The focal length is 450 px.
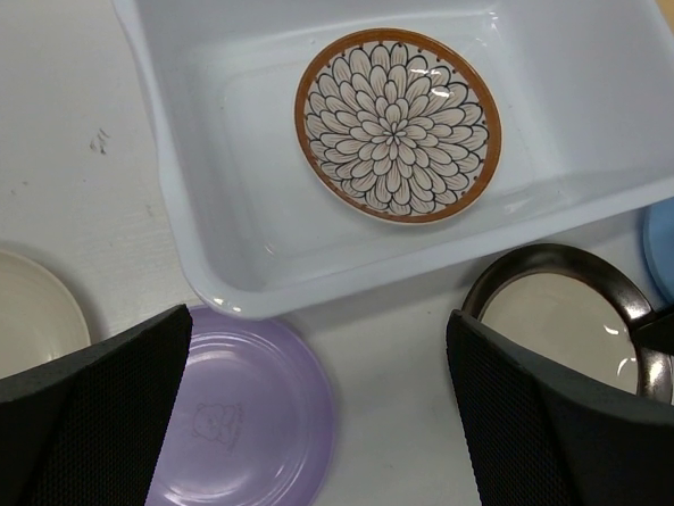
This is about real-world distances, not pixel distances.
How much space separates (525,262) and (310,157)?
0.228m

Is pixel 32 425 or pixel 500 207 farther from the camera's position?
pixel 500 207

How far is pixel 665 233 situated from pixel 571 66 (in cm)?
21.1

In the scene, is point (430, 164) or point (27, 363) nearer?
point (27, 363)

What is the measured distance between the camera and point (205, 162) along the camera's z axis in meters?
0.415

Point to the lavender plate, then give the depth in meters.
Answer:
(238,430), 0.371 meters

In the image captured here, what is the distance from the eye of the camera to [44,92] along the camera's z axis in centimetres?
41.2

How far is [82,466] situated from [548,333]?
44.0cm

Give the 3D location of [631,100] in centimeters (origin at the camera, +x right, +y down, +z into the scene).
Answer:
(26.4, -13.6, 39.9)

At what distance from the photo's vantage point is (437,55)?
458mm

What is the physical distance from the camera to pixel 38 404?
73mm

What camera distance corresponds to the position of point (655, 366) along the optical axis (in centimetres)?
42.5

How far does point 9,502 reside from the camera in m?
0.068

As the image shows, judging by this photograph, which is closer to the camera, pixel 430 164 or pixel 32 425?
pixel 32 425

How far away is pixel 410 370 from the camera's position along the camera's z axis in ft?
1.345

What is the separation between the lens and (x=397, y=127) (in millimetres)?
452

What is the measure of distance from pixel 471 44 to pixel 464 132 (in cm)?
12.2

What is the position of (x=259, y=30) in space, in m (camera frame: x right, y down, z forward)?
(-0.078, -0.224, 0.448)
